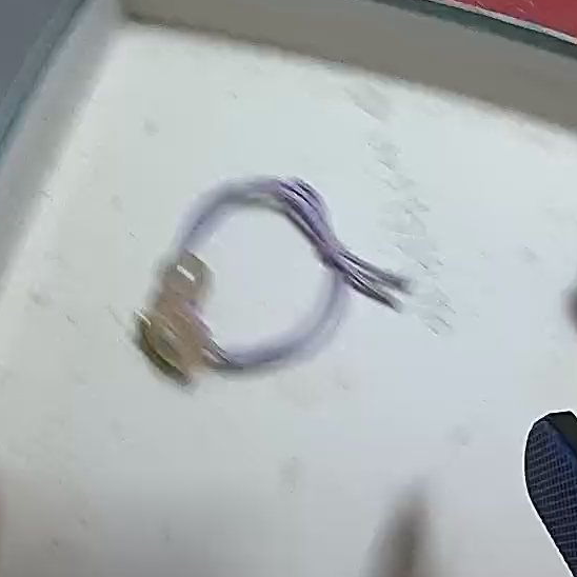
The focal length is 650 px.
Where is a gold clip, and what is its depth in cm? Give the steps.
Location: (170, 332)
Edges: (172, 260), (173, 376)
Size in the image = sqrt((173 - 172)^2 + (376 - 260)^2) = 116 px
Physical size: about 2.9 cm
Depth = focal length * physical size / size in the image = 650 * 2.9 / 116 = 16.2 cm
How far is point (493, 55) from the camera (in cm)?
18.3
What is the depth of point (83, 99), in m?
0.20
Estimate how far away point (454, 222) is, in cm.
18.0
